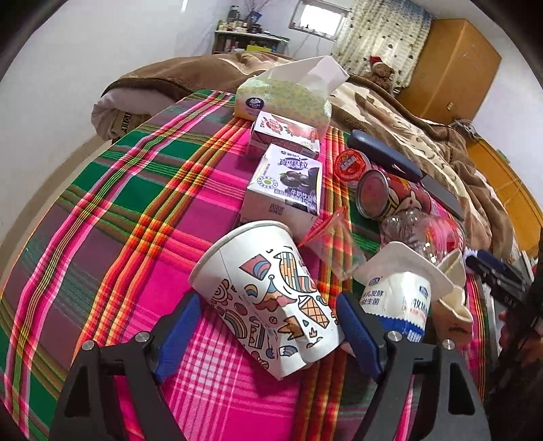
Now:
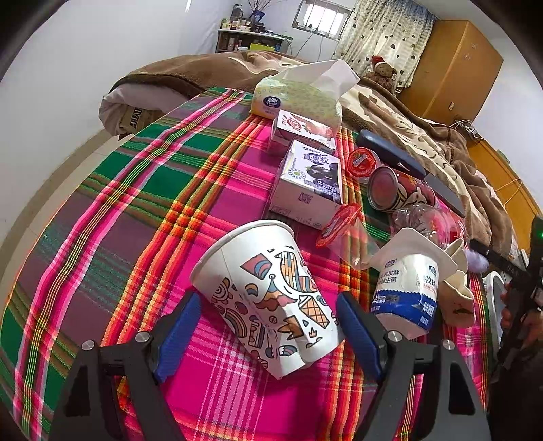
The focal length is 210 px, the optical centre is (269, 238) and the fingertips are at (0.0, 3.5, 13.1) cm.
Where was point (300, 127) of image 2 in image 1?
[281, 129]
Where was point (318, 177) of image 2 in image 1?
[292, 185]
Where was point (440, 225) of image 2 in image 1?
[435, 235]
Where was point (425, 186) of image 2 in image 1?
[420, 190]
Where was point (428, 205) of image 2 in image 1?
[422, 213]
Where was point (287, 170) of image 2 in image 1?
[256, 178]
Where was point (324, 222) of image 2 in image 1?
[302, 233]
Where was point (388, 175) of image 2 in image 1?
[378, 179]
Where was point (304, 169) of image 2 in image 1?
[277, 176]
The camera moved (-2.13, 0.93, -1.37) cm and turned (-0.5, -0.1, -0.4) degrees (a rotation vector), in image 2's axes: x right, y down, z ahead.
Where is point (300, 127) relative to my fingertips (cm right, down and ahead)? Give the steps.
In image 1: (281, 129)
Lens distortion: too large to triangulate
Estimated depth ~ 20.8 cm
Right of the camera ~ 3.5 cm
Down from the camera ~ -12.4 cm
Offset = (right, down, depth) - fingertips = (3.5, -12.4, 20.8) - (0.0, 3.5, 13.1) = (3.5, -15.9, 7.7) cm
Would closing now pinch that exact spot? no
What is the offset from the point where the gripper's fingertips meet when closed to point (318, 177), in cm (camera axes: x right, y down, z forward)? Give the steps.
In image 1: (292, 185)
Lens distortion: too large to triangulate
Estimated depth ~ 15.4 cm
Right of the camera ~ 3.8 cm
Down from the camera ~ -4.7 cm
Offset = (right, down, depth) - fingertips = (3.8, -4.7, 15.4) - (0.0, 3.5, 13.1) = (3.8, -8.2, 2.3) cm
Would closing now pinch that exact spot? no
